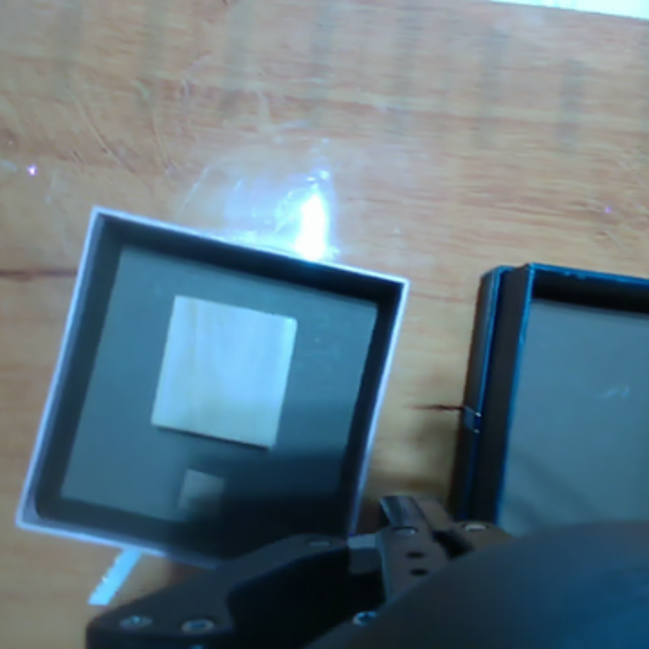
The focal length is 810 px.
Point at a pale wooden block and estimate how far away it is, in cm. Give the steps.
Location: (229, 341)
Opposite edges: (212, 435), (237, 308)
Apparent size = sqrt((237 - 212)**2 + (435 - 308)**2) = 129 px
True size ~ 5.9 cm
Depth = focal length * true size / apparent size = 810 * 5.9 / 129 = 37.0 cm
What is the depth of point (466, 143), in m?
0.44
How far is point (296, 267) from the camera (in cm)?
39.4
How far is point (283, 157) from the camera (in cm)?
43.9
